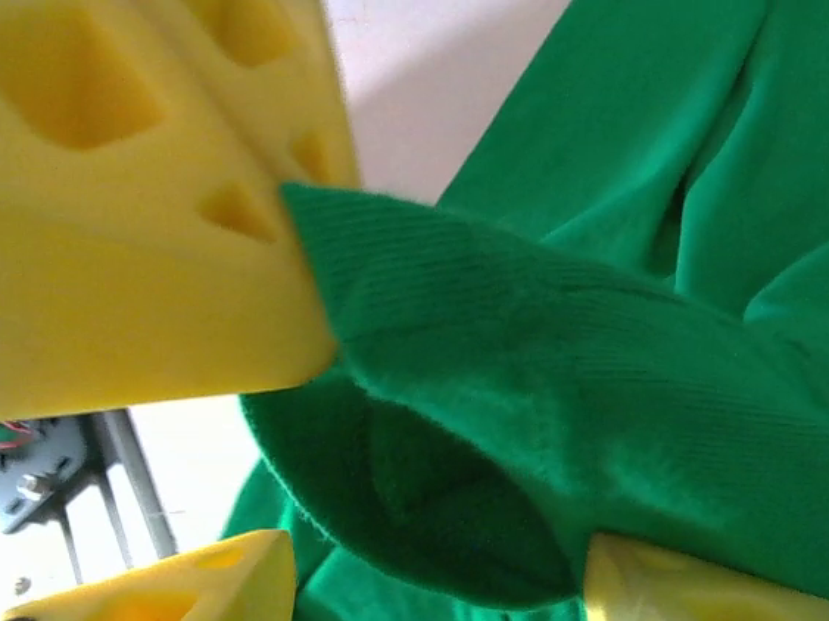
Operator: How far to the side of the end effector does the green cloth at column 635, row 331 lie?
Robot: 23 mm to the right.
